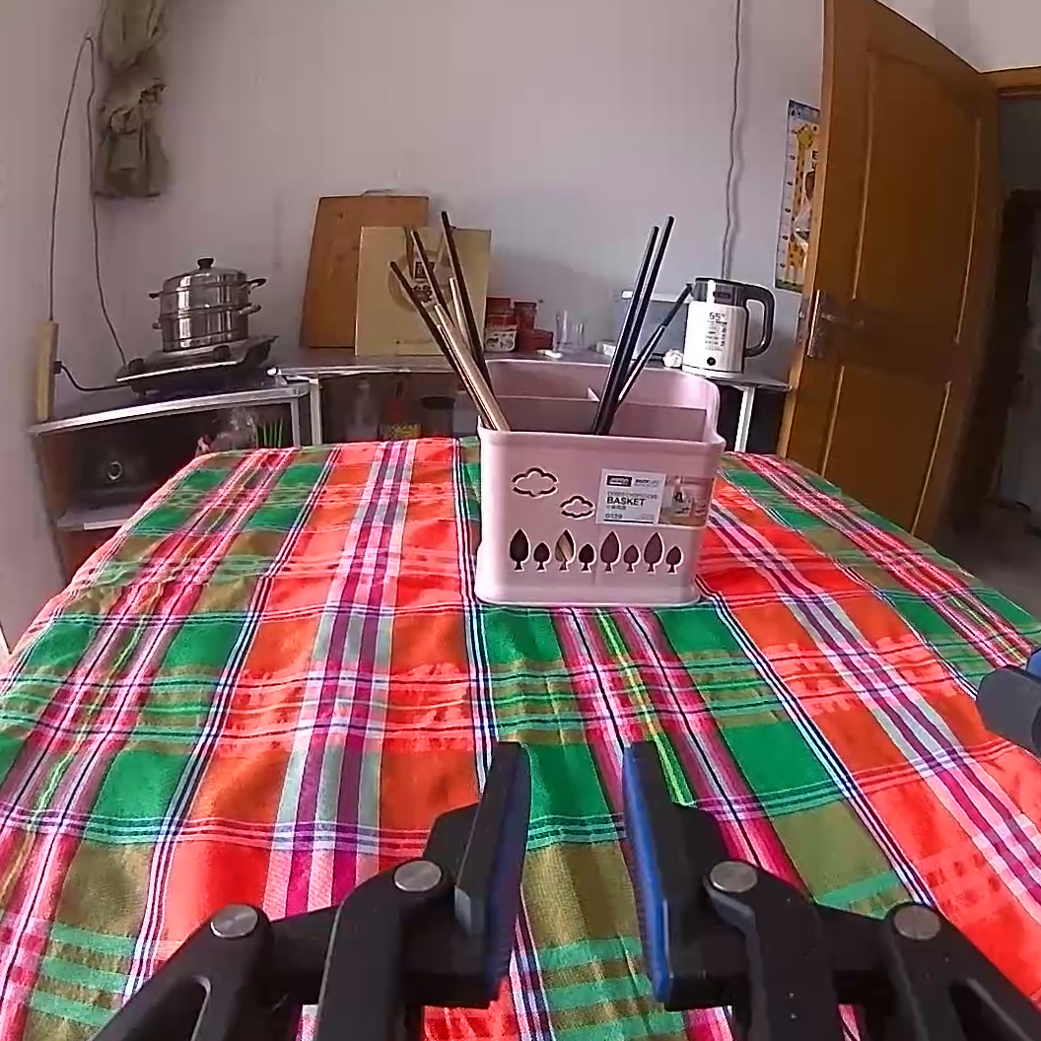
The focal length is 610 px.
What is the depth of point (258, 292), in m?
1.342
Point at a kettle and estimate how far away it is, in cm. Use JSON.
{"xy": [717, 347], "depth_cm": 129.4}
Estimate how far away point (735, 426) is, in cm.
143.2
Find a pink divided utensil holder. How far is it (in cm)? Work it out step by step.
Pixel: (586, 520)
Opposite edges: (481, 480), (711, 487)
Span in the image = sqrt((711 - 481)^2 + (487 - 480)^2) = 230 px
Actual span ≈ 13.8 cm
Distance = focal length * actual span / span in the image = 610 * 13.8 / 230 = 36.6 cm
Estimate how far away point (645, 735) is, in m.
0.279
